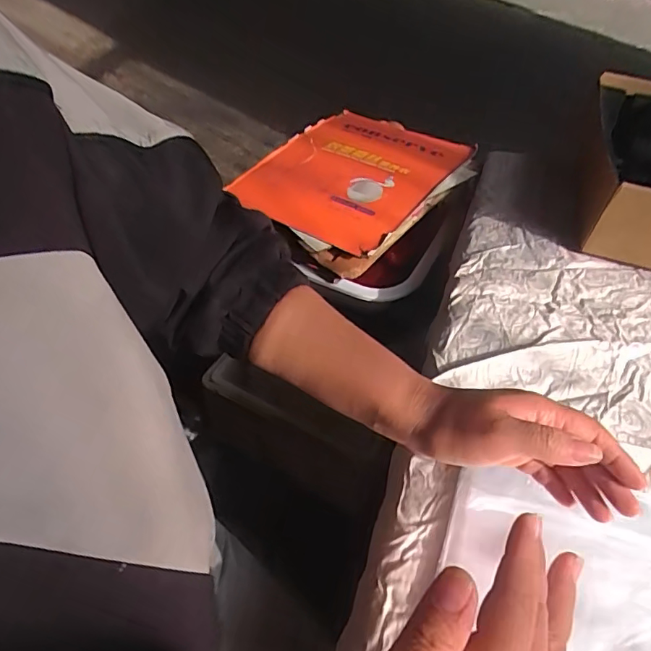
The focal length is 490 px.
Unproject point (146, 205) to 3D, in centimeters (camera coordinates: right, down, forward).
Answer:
(-9.1, -6.1, 24.6)

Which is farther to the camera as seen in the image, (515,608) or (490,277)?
(490,277)

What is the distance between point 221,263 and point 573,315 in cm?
36.0

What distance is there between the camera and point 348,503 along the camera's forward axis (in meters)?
0.914

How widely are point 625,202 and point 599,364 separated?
0.576ft

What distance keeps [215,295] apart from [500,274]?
1.117ft

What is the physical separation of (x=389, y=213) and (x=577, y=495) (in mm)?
394

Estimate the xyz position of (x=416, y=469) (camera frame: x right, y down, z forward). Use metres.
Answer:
(0.071, 0.113, 0.382)

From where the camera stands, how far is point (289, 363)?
1.058 feet

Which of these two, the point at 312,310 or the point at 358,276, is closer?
the point at 312,310

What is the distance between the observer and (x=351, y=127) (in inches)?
31.08

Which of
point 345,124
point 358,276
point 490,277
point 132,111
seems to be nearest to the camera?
point 132,111

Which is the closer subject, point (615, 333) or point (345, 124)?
point (615, 333)

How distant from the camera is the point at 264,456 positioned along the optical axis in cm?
91.2

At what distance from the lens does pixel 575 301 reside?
1.646ft

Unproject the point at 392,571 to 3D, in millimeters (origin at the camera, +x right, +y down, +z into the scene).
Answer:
(45, 167, 330)

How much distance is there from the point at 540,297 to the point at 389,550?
304 mm

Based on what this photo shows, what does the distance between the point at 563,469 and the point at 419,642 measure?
177 mm

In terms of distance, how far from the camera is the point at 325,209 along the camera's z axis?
63.4 centimetres

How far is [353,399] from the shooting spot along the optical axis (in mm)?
308

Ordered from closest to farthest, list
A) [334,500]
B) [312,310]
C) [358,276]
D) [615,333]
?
[312,310] → [615,333] → [358,276] → [334,500]

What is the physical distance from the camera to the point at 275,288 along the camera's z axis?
323 mm

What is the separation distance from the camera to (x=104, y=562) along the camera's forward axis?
183mm
